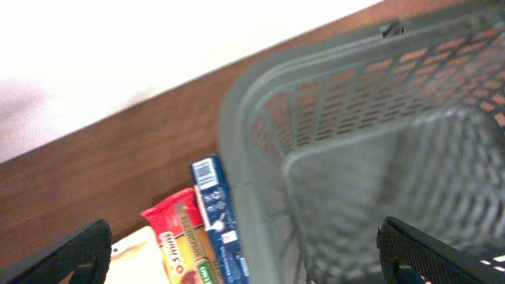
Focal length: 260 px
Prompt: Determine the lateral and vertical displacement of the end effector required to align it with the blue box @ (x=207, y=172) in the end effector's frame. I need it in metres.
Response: 0.073 metres to the left, 0.155 metres down

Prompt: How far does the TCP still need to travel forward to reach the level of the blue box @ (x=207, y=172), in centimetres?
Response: 28.2 centimetres

